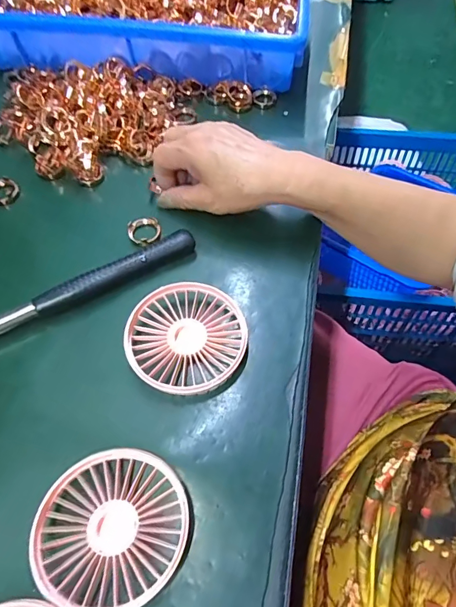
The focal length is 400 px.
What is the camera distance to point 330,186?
32.2 centimetres

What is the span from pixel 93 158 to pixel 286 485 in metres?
0.33

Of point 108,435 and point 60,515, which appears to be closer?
point 60,515

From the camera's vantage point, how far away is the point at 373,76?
167.1 cm

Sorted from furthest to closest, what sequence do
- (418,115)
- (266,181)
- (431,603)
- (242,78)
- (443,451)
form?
(418,115) > (242,78) > (266,181) > (443,451) > (431,603)

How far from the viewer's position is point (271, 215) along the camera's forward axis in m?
0.38

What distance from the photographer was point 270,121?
0.45 meters

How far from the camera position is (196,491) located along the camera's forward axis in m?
0.26

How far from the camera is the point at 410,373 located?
1.575ft

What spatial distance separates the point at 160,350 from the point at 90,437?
0.08 metres

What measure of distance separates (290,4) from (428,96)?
147.9 cm

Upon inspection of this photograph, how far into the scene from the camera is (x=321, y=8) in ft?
1.88

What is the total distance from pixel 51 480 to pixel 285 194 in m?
0.27

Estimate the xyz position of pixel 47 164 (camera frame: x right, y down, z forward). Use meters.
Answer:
(-0.168, -0.130, 0.406)

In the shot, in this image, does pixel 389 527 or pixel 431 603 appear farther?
pixel 389 527

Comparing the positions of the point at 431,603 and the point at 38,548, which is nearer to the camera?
the point at 431,603

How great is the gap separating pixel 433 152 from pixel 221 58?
728 millimetres

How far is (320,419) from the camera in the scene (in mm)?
469

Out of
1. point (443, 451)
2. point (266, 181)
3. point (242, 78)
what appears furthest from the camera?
point (242, 78)

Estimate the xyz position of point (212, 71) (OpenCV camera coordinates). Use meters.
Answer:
(-0.014, -0.253, 0.462)

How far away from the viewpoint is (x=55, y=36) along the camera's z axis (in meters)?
0.45

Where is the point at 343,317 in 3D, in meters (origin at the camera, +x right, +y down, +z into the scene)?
(0.251, 0.032, 0.845)

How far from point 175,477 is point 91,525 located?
5.6 centimetres
